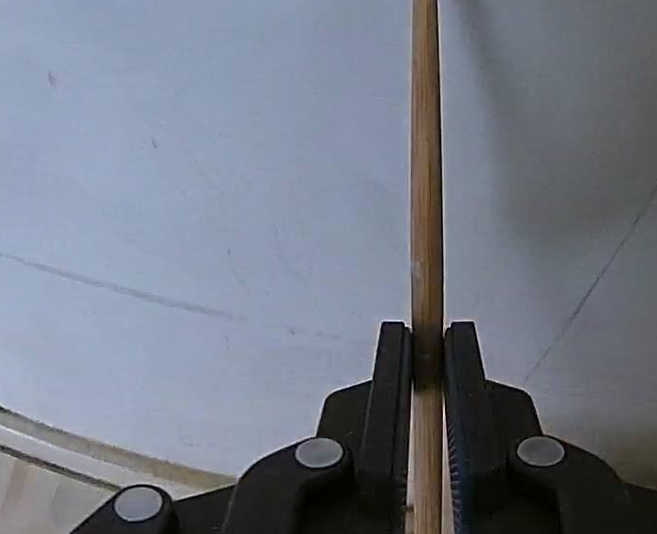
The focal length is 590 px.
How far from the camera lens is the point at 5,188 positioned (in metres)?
0.172

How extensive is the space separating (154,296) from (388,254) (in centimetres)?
8.5

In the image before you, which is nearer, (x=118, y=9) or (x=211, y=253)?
(x=118, y=9)

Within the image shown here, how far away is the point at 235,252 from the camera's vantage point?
0.173 meters

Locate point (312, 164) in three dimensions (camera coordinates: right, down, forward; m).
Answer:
(-0.004, -0.025, 0.145)

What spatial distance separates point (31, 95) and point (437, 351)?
0.412 ft

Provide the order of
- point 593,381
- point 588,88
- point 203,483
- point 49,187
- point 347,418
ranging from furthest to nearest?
1. point 203,483
2. point 593,381
3. point 49,187
4. point 588,88
5. point 347,418

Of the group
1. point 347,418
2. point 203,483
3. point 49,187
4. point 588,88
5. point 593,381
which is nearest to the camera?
point 347,418

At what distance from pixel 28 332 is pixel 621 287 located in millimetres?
234

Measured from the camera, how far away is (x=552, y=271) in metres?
0.161

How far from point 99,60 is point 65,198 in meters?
0.054

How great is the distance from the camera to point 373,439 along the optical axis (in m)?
0.092

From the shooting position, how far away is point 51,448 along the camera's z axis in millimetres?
307

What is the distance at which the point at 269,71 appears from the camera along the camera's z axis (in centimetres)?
12.8

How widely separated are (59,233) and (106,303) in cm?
3.4

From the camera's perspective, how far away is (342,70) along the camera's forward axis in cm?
12.6

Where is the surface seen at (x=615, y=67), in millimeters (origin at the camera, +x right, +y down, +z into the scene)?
(65, -45, 117)

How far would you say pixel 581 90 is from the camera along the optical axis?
0.122 meters

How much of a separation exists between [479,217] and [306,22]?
2.69 inches

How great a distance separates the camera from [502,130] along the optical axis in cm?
13.2

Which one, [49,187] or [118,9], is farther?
[49,187]

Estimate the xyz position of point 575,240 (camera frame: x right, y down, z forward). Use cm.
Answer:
(6.8, -0.6, 15.2)

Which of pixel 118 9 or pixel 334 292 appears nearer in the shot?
pixel 118 9
